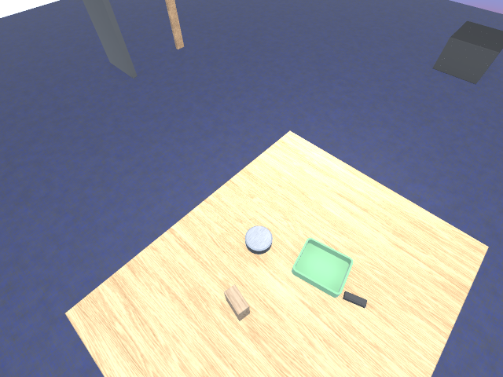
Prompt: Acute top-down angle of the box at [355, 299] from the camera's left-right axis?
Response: about 24 deg

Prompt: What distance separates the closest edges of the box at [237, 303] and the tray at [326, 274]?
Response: about 6.5 inches

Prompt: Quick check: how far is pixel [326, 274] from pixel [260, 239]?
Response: about 8.6 inches

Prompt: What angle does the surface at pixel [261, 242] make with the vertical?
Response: about 90 deg

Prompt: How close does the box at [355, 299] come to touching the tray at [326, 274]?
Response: about 0.4 inches

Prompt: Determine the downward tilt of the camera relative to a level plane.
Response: about 54 deg

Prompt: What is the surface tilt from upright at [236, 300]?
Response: about 90 deg

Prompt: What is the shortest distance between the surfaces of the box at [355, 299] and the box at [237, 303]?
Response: about 10.3 inches

